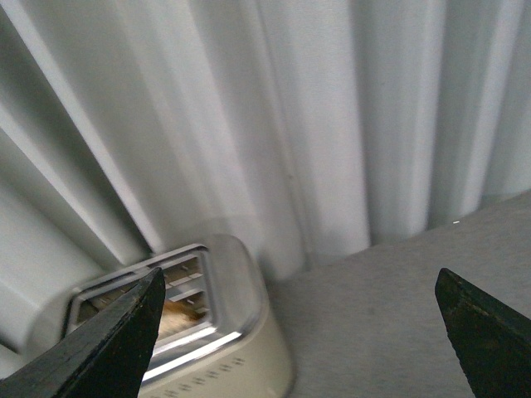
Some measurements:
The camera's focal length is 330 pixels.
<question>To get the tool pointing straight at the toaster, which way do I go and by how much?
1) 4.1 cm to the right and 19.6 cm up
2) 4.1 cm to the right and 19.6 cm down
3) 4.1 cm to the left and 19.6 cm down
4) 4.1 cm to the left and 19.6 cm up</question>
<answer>3</answer>
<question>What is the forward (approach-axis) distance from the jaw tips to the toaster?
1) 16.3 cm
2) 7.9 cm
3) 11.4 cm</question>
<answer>3</answer>
